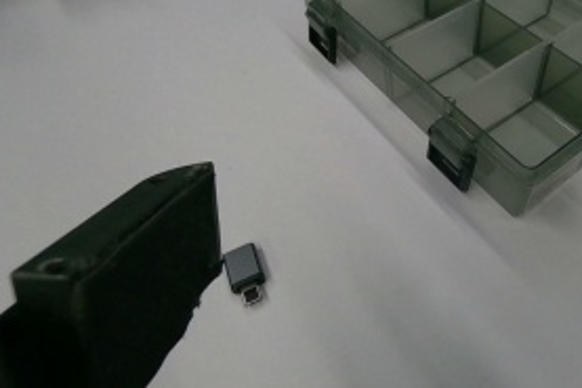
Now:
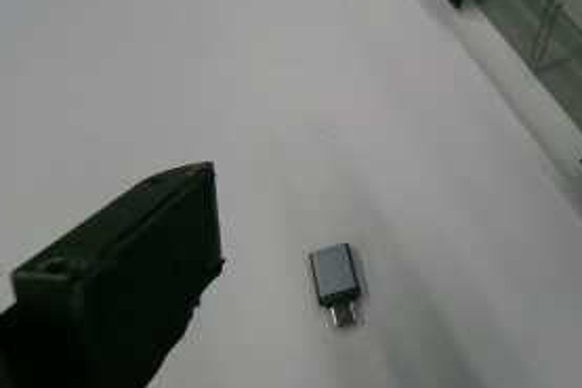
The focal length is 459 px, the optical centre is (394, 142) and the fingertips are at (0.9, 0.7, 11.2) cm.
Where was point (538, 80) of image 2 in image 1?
[398, 107]
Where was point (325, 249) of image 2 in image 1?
[236, 249]
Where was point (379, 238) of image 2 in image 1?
[277, 235]
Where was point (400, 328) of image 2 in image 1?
[297, 299]
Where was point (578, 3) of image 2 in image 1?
[406, 45]
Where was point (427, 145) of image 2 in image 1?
[314, 165]
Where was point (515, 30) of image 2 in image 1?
[376, 73]
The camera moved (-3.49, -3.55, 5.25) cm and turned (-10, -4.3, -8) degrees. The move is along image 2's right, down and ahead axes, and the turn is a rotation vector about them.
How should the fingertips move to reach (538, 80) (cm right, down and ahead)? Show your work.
Same point in image 1: (398, 107)
Lens distortion: small
Without the rotation = (398, 107) rotated by (10, 4.3, 8) degrees = (444, 28)
Shift in x = 444 - 538 = -94 px
Pixels from centre = 444 - 394 = 50 px
Depth = (focal length * move right - pixels from centre * move ahead) / shift = (459 * (-3.49) - 50 * 5.25) / (-94) = (-1601.91 - 262.5) / (-94) = -1864.41 / (-94) = 19.8 cm
Right of the camera = (x - centre x) * depth / focal length = (538 - 394) * 19.8 / 459 = 6.2 cm
Down from the camera = (y - centre y) * depth / focal length = (80 - 142) * 19.8 / 459 = -2.7 cm
Offset = (right, down, depth) - fingertips = (6.2, -2.7, 19.8) - (0.9, 0.7, 11.2) = (5.3, -3.4, 8.6) cm
Between the fingers? no
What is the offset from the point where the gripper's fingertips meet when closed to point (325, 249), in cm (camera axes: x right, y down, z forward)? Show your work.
Same point in image 1: (236, 249)
Lens distortion: small
Without the rotation = (236, 249) rotated by (10, 4.3, 8) degrees = (269, 146)
Shift in y = 146 - 249 = -103 px
Pixels from centre = 146 - 142 = 4 px
Depth = (focal length * move down - pixels from centre * move ahead) / shift = (459 * (-3.55) - 4 * 5.25) / (-103) = (-1629.45 - 21) / (-103) = -1650.45 / (-103) = 16.0 cm
Right of the camera = (x - centre x) * depth / focal length = (325 - 394) * 16.0 / 459 = -2.4 cm
Down from the camera = (y - centre y) * depth / focal length = (249 - 142) * 16.0 / 459 = 3.7 cm
Offset = (right, down, depth) - fingertips = (-2.4, 3.7, 16.0) - (0.9, 0.7, 11.2) = (-3.3, 3.0, 4.8) cm
Between the fingers? no
